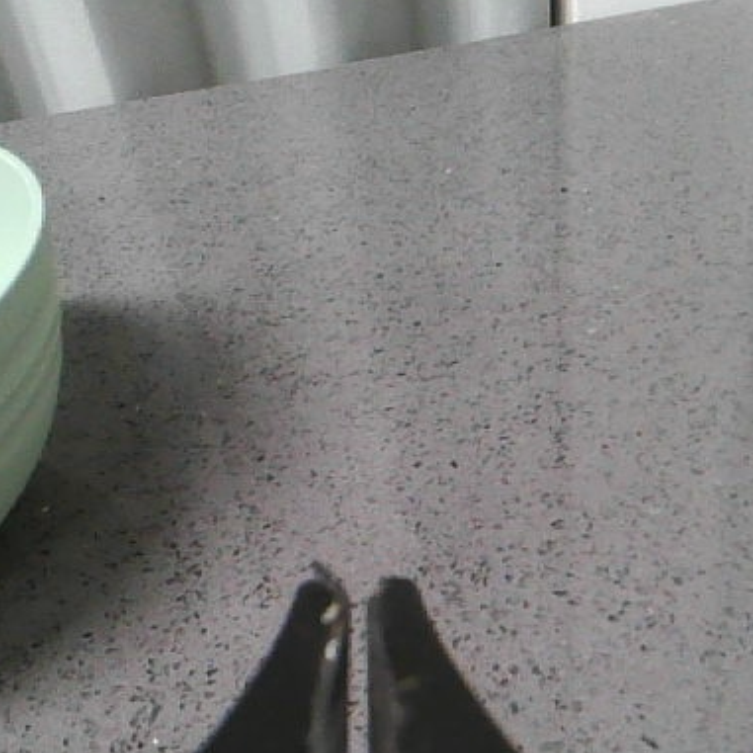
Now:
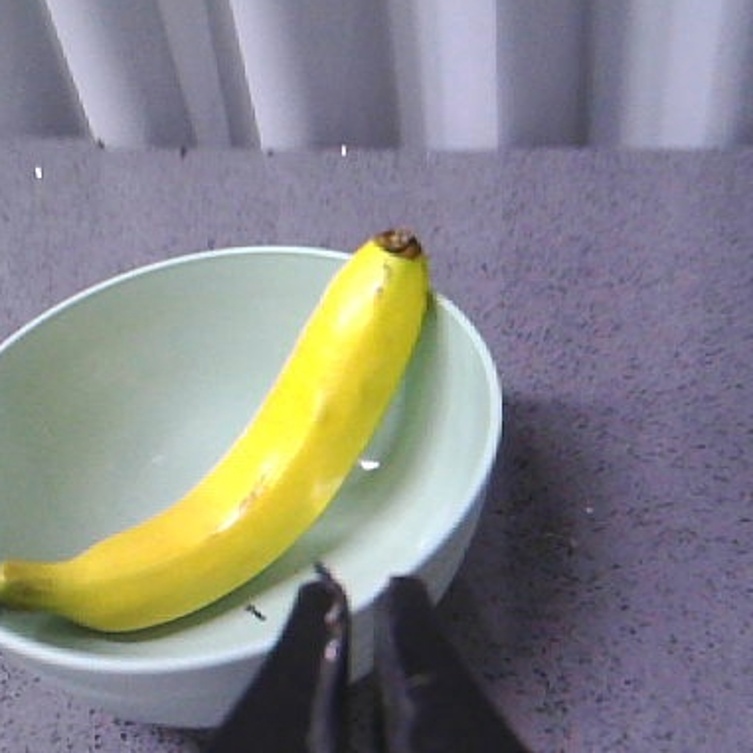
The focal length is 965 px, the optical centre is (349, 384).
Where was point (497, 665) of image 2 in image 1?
[121, 550]
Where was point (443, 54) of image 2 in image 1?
[28, 8]
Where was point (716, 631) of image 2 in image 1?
[356, 453]
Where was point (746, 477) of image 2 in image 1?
[376, 315]
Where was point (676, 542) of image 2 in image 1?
[312, 386]
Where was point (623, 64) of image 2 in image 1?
out of view
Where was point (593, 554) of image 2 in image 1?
[226, 418]
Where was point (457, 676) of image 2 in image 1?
on the gripper
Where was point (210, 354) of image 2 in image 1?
out of view
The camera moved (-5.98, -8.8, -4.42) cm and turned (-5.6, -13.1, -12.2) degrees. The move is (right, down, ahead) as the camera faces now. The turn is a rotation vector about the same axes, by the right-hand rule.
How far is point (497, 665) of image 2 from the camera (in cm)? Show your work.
Match in image 1: (121, 550)
Lens distortion: small
Corrected for the turn = (121, 550) rotated by (5.6, 13.1, 12.2) degrees = (327, 424)
Disparity in y = 424 - 665 = -241 px
Pixels from centre = 424 - 384 = 40 px
Depth = (focal length · move down - pixels from centre · move ahead) / disparity = (965 · (-8.8) - 40 · (-4.42)) / (-241) = (-8492 - (-176.8)) / (-241) = -8315.2 / (-241) = 34.5 cm
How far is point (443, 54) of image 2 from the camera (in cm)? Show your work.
Match in image 1: (28, 8)
Lens distortion: small
Corrected for the turn = (28, 8) rotated by (5.6, 13.1, 12.2) degrees = (345, -125)
Disparity in y = -125 - 54 = -179 px
Pixels from centre = -125 - 384 = -509 px
Depth = (focal length · move down - pixels from centre · move ahead) / disparity = (965 · (-8.8) - (-509) · (-4.42)) / (-179) = (-8492 - 2249.78) / (-179) = -10741.78 / (-179) = 60.0 cm
